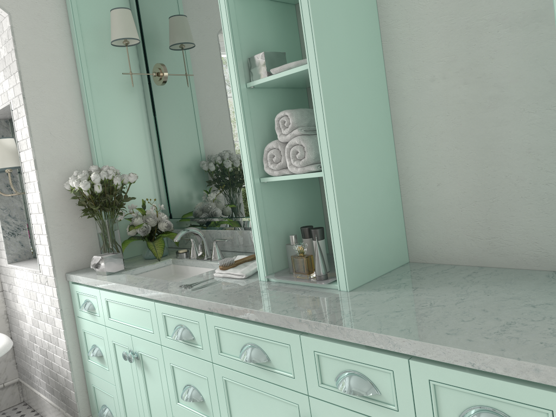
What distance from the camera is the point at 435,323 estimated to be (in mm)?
1375

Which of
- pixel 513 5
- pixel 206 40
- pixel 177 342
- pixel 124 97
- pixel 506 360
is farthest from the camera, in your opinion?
pixel 124 97

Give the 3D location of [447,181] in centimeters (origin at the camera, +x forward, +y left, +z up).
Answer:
(192, -68, 3)

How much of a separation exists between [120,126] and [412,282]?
2286 millimetres

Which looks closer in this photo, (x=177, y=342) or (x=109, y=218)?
(x=177, y=342)

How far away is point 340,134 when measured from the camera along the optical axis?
1807 mm

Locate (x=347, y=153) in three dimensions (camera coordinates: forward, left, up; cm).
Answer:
(183, -27, 13)

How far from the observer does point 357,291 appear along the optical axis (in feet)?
5.84

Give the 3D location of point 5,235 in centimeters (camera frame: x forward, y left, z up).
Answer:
(362, 205, -35)

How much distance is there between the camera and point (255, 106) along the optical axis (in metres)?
2.12

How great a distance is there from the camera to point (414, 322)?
1.40 meters

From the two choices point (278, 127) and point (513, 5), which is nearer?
point (513, 5)

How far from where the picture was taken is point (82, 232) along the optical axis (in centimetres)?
310

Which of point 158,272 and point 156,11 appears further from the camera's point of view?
point 156,11

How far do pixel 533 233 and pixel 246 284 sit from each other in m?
1.15

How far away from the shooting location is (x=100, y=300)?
8.90 feet

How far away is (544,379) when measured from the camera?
1.06 metres

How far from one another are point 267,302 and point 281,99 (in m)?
0.95

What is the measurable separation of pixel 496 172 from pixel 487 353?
84 centimetres

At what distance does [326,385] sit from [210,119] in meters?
1.82

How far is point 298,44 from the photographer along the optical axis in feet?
7.68

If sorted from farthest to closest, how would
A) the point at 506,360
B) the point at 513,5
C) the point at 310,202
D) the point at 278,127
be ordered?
the point at 310,202 > the point at 278,127 > the point at 513,5 > the point at 506,360

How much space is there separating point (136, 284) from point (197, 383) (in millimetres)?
597
